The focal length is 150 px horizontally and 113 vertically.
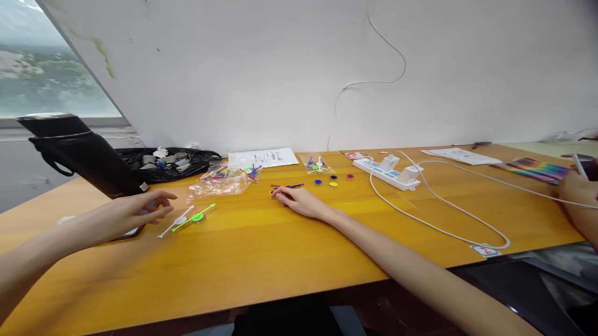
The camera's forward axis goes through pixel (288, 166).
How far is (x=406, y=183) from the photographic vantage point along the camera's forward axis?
1.469 feet

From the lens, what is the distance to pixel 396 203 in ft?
1.304

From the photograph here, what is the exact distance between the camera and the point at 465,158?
2.161ft

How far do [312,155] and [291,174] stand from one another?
0.573ft

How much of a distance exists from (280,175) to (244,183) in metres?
0.127

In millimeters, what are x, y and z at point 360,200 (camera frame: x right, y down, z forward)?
(199, 124, 407)

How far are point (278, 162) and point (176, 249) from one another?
43.3 centimetres

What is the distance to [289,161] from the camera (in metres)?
0.615

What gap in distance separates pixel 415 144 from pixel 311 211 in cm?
81.0

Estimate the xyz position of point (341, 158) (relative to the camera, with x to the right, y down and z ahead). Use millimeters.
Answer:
(236, -47, 654)

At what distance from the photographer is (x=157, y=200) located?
31.5 centimetres

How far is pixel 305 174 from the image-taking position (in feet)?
1.717

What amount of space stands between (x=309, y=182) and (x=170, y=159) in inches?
21.37

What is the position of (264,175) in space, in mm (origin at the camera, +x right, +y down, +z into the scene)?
(-84, 42, 521)

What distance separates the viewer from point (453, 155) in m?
0.710

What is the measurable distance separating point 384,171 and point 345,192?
203 millimetres

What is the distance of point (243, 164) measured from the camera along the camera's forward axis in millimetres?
580

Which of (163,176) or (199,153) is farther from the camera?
(199,153)

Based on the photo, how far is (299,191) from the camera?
35.5 cm
